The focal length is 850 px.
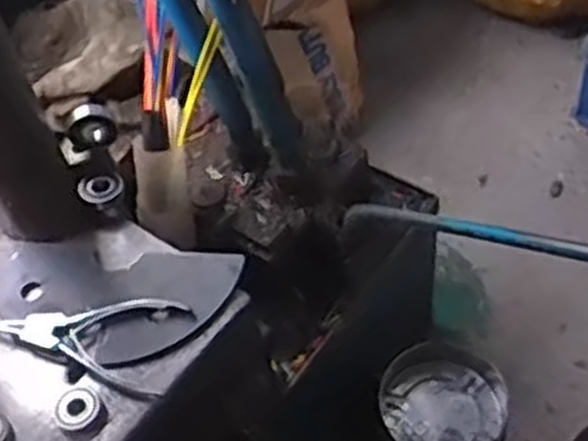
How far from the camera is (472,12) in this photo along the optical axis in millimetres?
1474

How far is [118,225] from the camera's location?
2.248 feet

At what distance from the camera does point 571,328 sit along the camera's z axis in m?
1.11

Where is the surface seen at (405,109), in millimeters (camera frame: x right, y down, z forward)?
(191, -189, 1428)

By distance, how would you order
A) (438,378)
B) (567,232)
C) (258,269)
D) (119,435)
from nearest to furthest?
(119,435) < (258,269) < (438,378) < (567,232)

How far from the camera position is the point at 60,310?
25.00 inches

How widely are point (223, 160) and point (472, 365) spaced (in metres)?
0.33

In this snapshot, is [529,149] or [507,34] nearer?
[529,149]

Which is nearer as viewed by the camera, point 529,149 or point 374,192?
point 374,192

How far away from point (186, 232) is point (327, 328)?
179mm

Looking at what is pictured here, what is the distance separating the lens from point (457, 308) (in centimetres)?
110.9

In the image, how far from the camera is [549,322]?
1.12m

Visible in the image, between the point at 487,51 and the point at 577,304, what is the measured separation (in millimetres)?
524

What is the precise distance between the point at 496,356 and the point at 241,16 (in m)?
0.62

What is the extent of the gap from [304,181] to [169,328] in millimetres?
230

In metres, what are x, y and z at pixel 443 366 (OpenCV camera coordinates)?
(0.158, 0.155, 0.888)

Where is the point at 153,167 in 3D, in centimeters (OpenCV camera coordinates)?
(-12.1, -4.6, 74.2)

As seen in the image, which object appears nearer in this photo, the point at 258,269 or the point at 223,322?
the point at 223,322

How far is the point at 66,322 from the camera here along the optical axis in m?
0.62

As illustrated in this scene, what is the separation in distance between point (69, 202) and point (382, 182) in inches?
14.79

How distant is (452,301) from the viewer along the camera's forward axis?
1115 mm

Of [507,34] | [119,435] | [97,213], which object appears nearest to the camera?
[119,435]

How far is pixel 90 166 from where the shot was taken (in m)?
0.69
